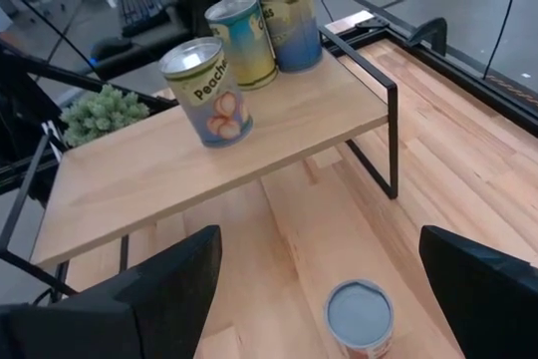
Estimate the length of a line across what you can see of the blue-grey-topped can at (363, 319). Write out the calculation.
Real span ~ 6.3 cm
Endpoints: (325, 319), (393, 319)
Span in the image = 393 - 325 = 68 px
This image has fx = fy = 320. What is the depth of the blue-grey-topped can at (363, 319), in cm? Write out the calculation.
Distance from the camera = focal length * real span / span in the image = 320 * 6.3 / 68 = 29.6 cm
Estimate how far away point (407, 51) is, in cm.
68.7
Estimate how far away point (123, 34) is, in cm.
100.5
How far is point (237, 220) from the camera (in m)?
0.486
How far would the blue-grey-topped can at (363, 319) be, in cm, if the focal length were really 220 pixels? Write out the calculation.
Distance from the camera = focal length * real span / span in the image = 220 * 6.3 / 68 = 20.4 cm
